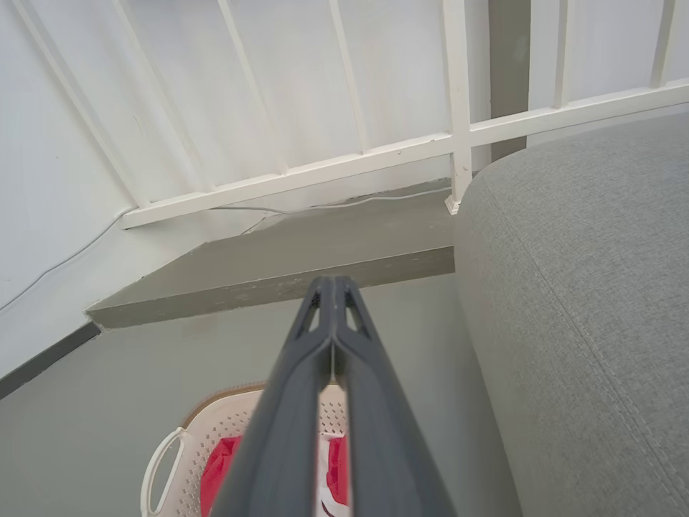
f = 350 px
What's the z-distance of the surface at (34, 75) from the camera? -> 67.8 cm.
Any basket in view? -> Yes
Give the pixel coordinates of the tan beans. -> The camera can't see the tan beans from here.
